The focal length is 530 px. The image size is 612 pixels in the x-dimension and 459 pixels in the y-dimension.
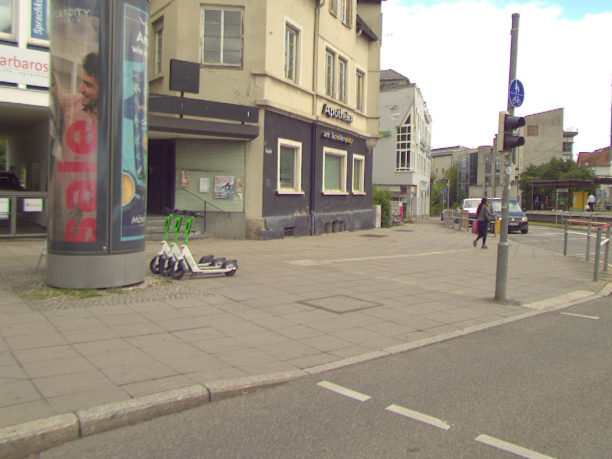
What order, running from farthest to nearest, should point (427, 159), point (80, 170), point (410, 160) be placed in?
point (427, 159)
point (410, 160)
point (80, 170)

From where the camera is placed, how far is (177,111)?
1416 centimetres

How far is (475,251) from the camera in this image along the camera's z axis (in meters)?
14.7

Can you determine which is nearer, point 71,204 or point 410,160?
point 71,204

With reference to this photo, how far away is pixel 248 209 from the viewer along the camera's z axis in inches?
649

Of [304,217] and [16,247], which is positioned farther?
[304,217]

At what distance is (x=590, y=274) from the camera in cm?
1000

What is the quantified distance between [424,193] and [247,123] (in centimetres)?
3853

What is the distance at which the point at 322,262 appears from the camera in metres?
11.8

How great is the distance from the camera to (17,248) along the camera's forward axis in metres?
11.6

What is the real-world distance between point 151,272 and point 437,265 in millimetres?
5864

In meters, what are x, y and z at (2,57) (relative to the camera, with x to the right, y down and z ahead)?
(-6.88, -3.75, 11.83)

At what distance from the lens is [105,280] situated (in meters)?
7.79

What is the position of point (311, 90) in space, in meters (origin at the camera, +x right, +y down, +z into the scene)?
(0.20, -4.94, 19.15)

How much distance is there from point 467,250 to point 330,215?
6.98 meters

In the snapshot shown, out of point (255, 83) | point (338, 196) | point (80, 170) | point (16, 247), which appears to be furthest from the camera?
point (338, 196)

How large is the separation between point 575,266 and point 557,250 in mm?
4737

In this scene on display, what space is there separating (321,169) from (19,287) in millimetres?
13736

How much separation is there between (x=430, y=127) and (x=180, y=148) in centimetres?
4616

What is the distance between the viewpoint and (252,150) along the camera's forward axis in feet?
53.6

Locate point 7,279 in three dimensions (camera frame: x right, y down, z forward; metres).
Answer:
(-4.65, 0.74, 8.35)

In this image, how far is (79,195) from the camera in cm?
763

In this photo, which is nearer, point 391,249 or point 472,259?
point 472,259
